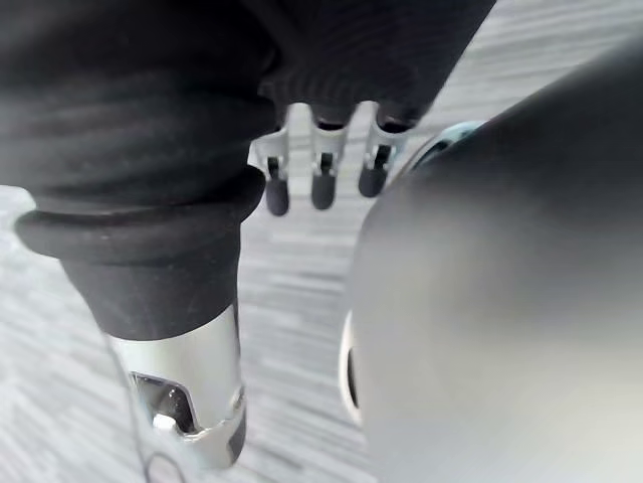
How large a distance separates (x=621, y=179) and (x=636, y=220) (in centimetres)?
1.5

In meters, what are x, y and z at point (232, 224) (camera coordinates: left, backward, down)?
(0.017, -0.061, -0.005)

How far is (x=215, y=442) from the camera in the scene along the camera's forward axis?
3.04 inches

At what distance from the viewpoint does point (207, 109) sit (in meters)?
0.047

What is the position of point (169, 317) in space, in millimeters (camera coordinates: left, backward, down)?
(29, -60, 13)

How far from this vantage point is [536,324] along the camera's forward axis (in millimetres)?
93

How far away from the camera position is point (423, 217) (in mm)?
133

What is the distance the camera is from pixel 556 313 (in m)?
0.091

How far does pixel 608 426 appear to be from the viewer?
0.080m

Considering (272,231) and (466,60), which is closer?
(466,60)

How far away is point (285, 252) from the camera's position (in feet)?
2.187

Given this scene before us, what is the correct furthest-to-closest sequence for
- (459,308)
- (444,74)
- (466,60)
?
(466,60) > (459,308) > (444,74)

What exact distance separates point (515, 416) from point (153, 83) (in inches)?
4.80

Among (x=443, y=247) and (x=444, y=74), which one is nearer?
(x=444, y=74)

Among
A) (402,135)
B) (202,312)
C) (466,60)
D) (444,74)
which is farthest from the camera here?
(466,60)

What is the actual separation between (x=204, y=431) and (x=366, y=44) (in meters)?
0.097

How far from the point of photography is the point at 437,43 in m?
0.069

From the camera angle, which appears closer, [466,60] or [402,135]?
[402,135]

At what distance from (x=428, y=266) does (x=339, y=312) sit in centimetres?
49.5

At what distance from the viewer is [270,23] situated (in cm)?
5.4

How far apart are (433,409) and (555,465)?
0.120 ft

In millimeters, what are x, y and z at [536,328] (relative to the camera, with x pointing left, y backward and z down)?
(-68, -93, 24)

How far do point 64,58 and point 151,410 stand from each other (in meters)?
0.064
